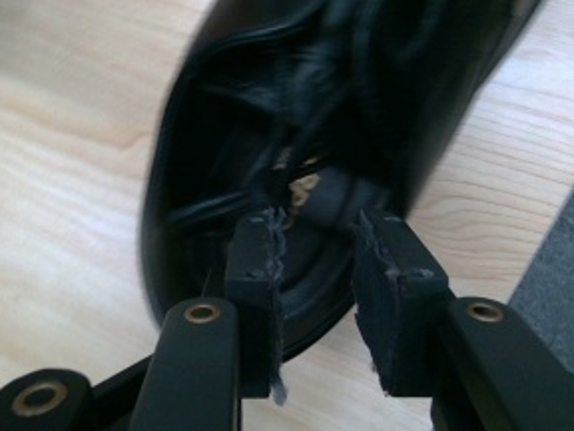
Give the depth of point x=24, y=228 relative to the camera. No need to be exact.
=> 253 millimetres.
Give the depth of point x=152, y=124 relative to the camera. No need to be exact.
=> 224 millimetres.
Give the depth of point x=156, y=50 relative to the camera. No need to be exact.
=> 215 millimetres.
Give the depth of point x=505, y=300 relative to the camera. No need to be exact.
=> 206 millimetres.
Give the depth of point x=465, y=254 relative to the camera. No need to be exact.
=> 206 millimetres.
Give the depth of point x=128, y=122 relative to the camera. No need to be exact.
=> 226 millimetres.
